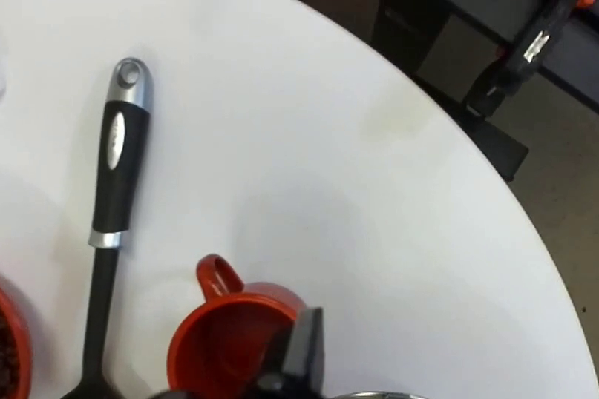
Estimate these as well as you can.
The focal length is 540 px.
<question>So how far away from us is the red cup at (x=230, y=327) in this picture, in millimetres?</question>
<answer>about 404 mm</answer>
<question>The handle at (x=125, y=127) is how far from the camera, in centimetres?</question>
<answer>about 36.3 cm</answer>
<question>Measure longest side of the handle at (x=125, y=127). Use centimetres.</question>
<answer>about 12.9 cm</answer>
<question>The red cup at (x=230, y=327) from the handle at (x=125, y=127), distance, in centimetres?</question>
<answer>about 15.6 cm</answer>
